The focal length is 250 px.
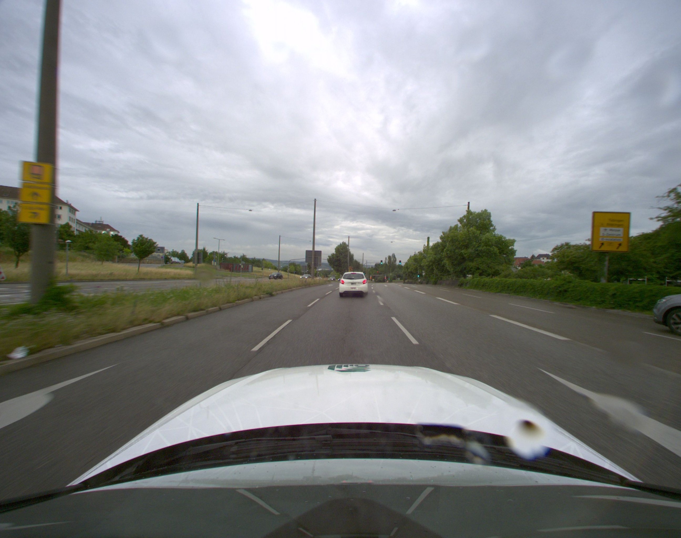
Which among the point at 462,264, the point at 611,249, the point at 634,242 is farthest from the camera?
the point at 462,264

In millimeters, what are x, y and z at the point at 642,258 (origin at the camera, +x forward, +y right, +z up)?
(13614, 15902, 481)

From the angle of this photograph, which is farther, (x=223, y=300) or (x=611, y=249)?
(x=611, y=249)

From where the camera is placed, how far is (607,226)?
503 inches

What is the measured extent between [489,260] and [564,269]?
11419 mm

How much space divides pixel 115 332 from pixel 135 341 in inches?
28.5

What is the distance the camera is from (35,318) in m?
4.92

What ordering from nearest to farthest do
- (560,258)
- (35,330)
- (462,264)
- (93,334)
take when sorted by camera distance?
(35,330)
(93,334)
(560,258)
(462,264)

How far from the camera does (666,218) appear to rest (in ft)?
38.2

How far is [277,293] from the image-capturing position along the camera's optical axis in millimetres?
17072

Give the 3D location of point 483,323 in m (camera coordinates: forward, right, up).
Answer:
(7.04, 3.81, -1.53)

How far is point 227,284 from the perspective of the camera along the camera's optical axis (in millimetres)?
14012

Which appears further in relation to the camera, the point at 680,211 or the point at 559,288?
the point at 559,288

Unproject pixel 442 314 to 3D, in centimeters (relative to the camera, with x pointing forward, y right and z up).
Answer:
(833, 318, -153)

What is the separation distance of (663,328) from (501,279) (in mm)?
13807

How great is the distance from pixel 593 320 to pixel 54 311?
14569mm

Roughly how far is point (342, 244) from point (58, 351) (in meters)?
60.1

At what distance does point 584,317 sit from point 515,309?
1986 millimetres

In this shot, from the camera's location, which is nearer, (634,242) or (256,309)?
(256,309)

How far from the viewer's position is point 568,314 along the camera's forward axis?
9.42 meters

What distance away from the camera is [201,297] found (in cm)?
1037

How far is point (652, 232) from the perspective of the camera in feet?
40.9

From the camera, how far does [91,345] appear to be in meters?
5.06
